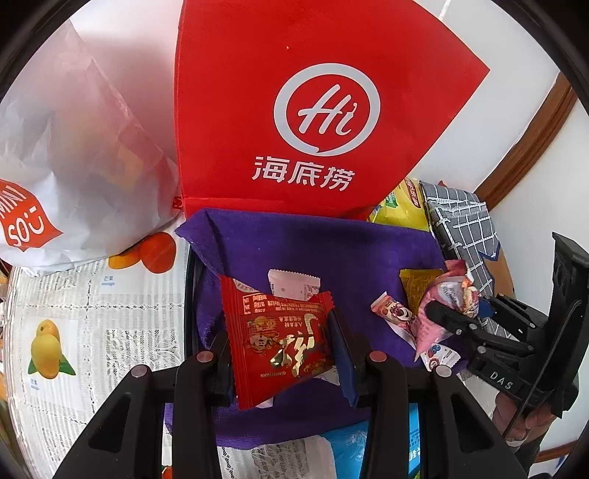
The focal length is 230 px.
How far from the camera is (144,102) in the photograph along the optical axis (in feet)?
0.55

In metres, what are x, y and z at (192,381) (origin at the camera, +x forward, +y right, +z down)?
(0.060, -0.032, 0.041)

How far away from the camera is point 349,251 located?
27.5 centimetres

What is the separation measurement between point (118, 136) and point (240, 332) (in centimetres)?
17.7

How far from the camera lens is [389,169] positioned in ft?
0.66

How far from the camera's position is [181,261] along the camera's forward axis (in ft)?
0.71

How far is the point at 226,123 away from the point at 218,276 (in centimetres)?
13.0

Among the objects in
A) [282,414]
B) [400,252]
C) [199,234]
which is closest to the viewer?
[282,414]

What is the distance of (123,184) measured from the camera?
14.4 cm

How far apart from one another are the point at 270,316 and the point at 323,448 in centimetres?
12.9

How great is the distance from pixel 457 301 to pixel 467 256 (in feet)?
0.89

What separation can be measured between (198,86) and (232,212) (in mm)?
131

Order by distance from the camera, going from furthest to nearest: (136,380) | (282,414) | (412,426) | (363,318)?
(363,318) > (282,414) > (412,426) > (136,380)

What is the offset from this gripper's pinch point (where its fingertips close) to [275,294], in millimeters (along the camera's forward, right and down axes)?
(70, -13, -1)

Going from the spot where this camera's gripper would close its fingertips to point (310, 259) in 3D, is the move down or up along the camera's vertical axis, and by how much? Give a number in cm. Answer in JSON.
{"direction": "up", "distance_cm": 3.0}

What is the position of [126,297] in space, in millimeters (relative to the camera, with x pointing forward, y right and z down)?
(178, -161, 41)

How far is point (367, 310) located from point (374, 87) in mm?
222

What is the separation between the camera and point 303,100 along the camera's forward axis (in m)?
0.13

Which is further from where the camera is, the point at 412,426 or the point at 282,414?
the point at 282,414

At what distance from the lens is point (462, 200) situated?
0.36 meters

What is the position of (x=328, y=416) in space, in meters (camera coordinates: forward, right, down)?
(0.153, 0.032, 0.134)

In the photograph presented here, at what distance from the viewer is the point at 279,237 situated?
24.8 cm

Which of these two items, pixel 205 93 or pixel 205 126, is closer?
pixel 205 93

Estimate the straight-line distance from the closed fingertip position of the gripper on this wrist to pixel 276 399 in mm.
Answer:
99

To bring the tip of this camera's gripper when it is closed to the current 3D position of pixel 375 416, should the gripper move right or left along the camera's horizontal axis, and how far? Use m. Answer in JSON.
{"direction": "right", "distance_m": 0.024}

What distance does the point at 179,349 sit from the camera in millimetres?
173

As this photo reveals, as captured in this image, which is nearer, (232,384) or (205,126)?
(232,384)
